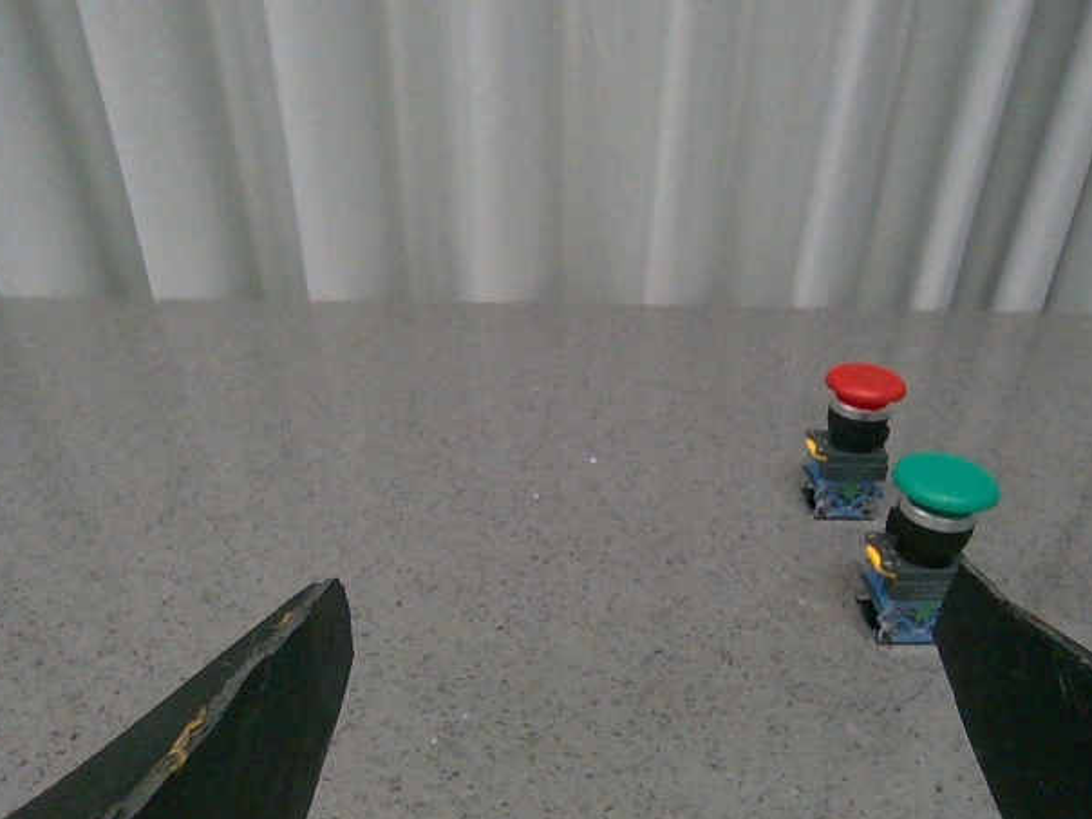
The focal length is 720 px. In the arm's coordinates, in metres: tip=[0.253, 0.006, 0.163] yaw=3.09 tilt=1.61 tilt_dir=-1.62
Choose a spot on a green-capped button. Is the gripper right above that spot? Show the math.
Green-capped button: at (928, 545)
Spot straight below the gripper: below the picture
Offset right in the picture ≈ 0.134 m
Offset up in the picture ≈ 0.148 m
Picture right, in the arm's axes = (cos(yaw), sin(yaw)) = (cos(3.09), sin(3.09)) = (-0.999, 0.052)
Picture up, in the arm's axes = (-sin(yaw), cos(yaw)) = (-0.052, -0.999)
Move = offset right × picture right + offset up × picture up = 0.134 × (-0.999, 0.052) + 0.148 × (-0.052, -0.999) = (-0.142, -0.141) m
Goal = tip + move = (0.253, 0.006) + (-0.142, -0.141) = (0.111, -0.135) m
Length of the move = √((-0.142)² + (-0.141)²) = 0.200 m
Lined up (within 0.02 m)? 0.200 ≥ 0.02, so no
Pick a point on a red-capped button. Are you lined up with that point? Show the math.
Red-capped button: at (856, 440)
Spot straight below the gripper: below the picture
Offset right in the picture ≈ 0.139 m
Offset up in the picture ≈ 0.239 m
Picture right, in the arm's axes = (cos(yaw), sin(yaw)) = (cos(3.09), sin(3.09)) = (-0.999, 0.052)
Picture up, in the arm's axes = (-sin(yaw), cos(yaw)) = (-0.052, -0.999)
Move = offset right × picture right + offset up × picture up = 0.139 × (-0.999, 0.052) + 0.239 × (-0.052, -0.999) = (-0.151, -0.232) m
Goal = tip + move = (0.253, 0.006) + (-0.151, -0.232) = (0.102, -0.226) m
Length of the move = √((-0.151)² + (-0.232)²) = 0.277 m
Lined up (within 0.02 m)? 0.277 ≥ 0.02, so no
